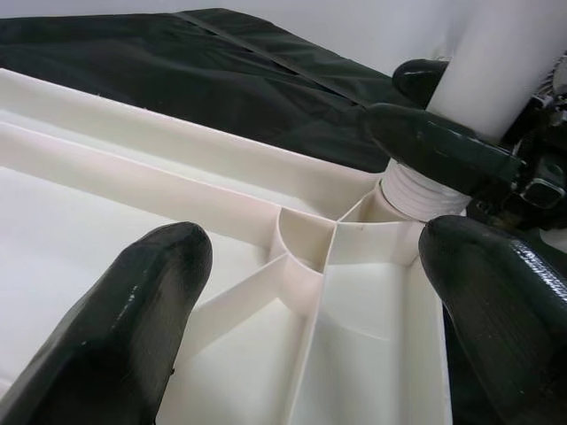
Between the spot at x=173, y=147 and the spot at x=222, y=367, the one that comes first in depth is the spot at x=222, y=367.
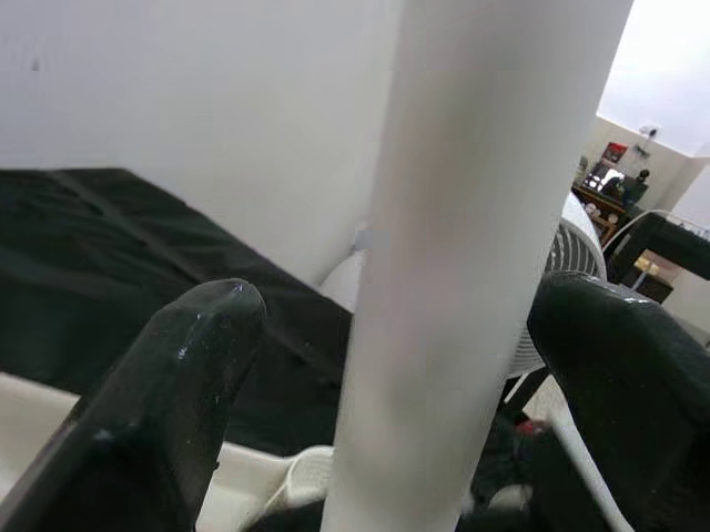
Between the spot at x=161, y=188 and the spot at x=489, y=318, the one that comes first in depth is the spot at x=489, y=318.
